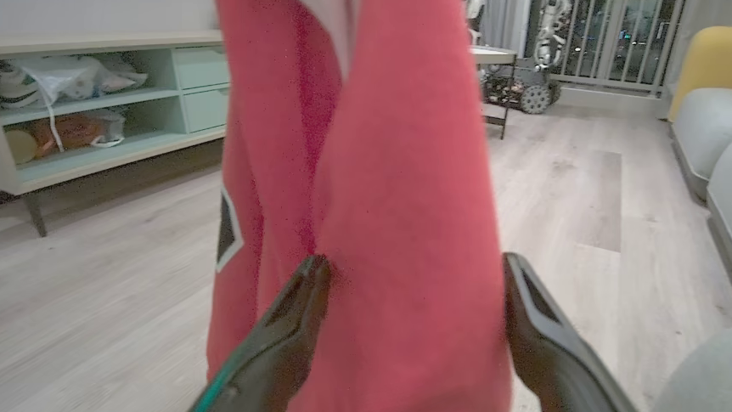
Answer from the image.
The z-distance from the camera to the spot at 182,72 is 5.1 feet.
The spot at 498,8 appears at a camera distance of 11.5 feet.
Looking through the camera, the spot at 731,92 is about 6.2 feet away.
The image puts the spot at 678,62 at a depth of 9.8 feet.
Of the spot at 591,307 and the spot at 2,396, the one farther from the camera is the spot at 591,307.
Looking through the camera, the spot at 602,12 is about 11.1 feet away.
